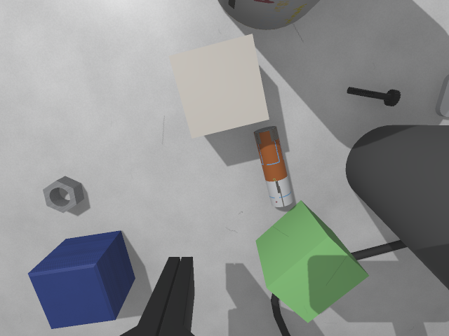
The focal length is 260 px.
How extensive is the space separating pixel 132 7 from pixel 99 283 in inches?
6.20

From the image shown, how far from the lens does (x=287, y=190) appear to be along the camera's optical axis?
16.3 cm

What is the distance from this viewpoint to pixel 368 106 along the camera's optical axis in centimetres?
16.3

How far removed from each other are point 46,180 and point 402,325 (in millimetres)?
289

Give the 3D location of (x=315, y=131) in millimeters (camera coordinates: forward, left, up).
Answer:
(167, -58, 23)

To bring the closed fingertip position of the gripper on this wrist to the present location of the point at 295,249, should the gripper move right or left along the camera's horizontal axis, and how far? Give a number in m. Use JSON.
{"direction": "right", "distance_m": 0.060}

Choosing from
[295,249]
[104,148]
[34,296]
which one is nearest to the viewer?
[295,249]

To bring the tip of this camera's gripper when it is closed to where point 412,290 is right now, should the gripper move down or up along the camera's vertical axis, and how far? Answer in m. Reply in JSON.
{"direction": "down", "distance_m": 0.043}

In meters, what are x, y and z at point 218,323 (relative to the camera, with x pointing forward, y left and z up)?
(0.206, 0.005, -0.123)

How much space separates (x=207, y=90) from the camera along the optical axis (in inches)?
4.81

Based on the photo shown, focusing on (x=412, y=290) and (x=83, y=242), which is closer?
(x=83, y=242)

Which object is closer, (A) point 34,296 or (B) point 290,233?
(B) point 290,233

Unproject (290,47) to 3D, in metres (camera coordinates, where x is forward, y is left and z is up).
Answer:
(0.153, -0.039, 0.071)

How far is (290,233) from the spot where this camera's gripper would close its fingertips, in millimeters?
71

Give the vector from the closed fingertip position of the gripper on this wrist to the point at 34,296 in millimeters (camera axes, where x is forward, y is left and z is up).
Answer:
(73, 124, -46)

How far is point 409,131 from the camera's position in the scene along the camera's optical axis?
0.13 m

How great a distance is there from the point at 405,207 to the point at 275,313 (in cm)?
13.6

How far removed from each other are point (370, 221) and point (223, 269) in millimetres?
110

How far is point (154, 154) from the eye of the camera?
170mm

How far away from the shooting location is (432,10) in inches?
5.86

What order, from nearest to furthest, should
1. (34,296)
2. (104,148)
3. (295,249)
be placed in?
(295,249)
(104,148)
(34,296)

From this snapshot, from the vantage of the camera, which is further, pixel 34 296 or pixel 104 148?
pixel 34 296

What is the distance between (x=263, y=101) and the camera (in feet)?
0.41

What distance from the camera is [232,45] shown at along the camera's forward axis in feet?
0.38

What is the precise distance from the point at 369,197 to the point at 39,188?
0.20 metres

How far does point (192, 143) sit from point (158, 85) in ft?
0.13

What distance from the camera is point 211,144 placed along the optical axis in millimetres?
168
